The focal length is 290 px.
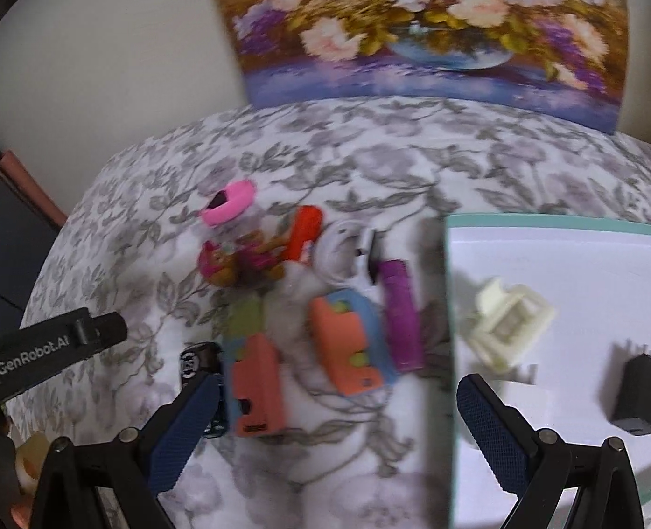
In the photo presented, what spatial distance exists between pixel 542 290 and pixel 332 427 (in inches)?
7.02

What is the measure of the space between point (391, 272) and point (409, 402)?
0.089 m

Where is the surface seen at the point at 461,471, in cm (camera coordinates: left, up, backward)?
(-8.2, -12.2, -12.4)

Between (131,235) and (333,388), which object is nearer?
(333,388)

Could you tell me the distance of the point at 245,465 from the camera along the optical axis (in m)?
0.157

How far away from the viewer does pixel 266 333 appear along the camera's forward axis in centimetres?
20.7

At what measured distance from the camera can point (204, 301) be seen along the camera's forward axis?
0.781 feet

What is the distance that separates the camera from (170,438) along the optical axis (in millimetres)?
63

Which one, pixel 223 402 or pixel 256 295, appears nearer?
pixel 223 402

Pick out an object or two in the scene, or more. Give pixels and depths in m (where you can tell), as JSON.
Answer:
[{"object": "white round case", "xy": [339, 253], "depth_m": 0.228}, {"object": "cream plastic clip", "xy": [512, 325], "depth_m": 0.138}, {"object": "purple bar", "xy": [402, 316], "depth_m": 0.180}, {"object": "black toy car", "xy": [199, 363], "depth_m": 0.179}, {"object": "pink ring-shaped toy", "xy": [230, 203]}, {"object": "teal-rimmed white box", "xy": [563, 232], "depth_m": 0.174}]

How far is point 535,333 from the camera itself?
128mm

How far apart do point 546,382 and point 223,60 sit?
24.00 inches

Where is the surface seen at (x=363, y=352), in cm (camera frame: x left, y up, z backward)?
(-2.2, -5.3, -16.4)

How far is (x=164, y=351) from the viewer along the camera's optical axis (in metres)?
0.221

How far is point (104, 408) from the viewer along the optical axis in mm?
203

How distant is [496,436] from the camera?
0.064m

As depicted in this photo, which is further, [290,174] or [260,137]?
[260,137]

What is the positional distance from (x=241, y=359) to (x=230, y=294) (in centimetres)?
7.1
